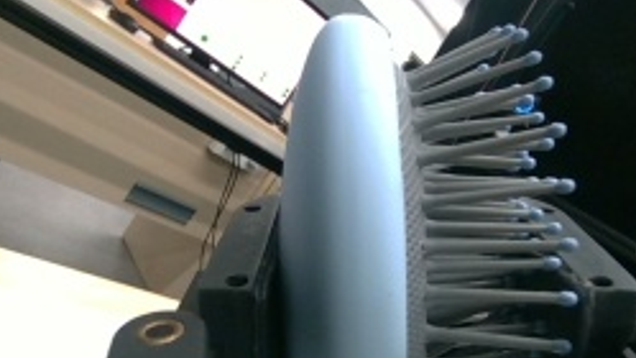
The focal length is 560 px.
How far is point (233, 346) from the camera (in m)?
0.08
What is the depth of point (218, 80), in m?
1.76
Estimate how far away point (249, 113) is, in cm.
161.0
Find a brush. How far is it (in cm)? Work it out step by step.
Pixel: (425, 246)
Edge pixels: (282, 266), (563, 261)
Apparent size = √((563 - 282)² + (266 - 261)²) = 281 px
True size ≈ 4.3 cm
Distance from the camera = focal length · true size / apparent size = 560 · 4.3 / 281 = 8.6 cm
